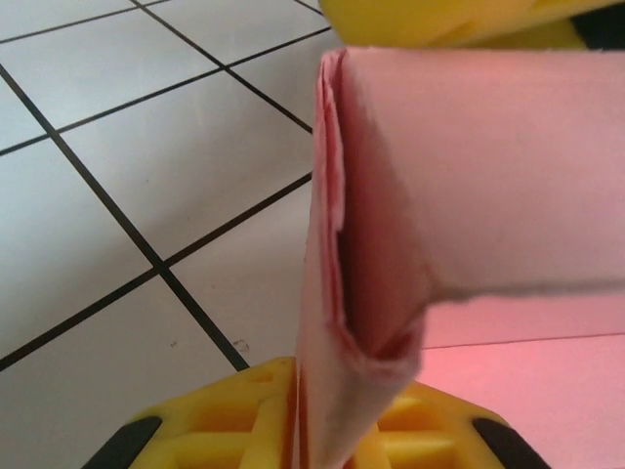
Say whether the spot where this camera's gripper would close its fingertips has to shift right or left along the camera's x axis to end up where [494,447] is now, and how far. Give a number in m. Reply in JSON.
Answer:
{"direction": "right", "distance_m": 0.026}

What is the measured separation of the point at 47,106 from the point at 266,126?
11.3 centimetres

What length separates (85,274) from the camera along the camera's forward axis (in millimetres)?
140

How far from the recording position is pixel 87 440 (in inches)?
4.28

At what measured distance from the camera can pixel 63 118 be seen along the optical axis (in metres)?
0.19

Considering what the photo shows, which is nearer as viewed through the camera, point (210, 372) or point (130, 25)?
point (210, 372)

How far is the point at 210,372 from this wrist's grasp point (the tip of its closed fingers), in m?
0.04

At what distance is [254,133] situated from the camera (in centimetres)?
19.5

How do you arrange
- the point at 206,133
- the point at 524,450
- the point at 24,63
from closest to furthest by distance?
1. the point at 524,450
2. the point at 206,133
3. the point at 24,63

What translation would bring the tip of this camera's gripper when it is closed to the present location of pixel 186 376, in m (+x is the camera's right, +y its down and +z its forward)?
(-0.041, 0.010, 0.027)

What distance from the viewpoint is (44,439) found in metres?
0.11

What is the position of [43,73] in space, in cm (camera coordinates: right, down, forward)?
(-14.9, -9.1, 21.4)

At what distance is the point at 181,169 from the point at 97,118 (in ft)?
0.20

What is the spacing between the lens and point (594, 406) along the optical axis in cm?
12.1

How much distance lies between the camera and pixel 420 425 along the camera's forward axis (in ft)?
0.24

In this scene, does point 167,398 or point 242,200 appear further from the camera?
point 242,200

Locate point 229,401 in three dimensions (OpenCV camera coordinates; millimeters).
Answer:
(-15, 30, 71)

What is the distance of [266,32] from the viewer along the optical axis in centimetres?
26.0

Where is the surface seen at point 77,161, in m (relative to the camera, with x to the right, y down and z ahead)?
(-0.106, -0.034, 0.175)

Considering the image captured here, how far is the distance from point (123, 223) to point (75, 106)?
88mm

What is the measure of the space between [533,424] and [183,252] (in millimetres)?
132

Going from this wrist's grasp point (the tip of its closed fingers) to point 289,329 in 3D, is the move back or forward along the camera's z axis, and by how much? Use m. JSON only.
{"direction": "forward", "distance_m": 0.039}

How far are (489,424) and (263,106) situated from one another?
0.19 metres

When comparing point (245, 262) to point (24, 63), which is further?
point (24, 63)

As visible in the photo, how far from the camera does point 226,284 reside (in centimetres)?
14.2

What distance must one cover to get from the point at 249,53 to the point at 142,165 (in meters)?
0.11

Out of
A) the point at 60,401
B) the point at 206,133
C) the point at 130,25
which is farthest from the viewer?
the point at 130,25
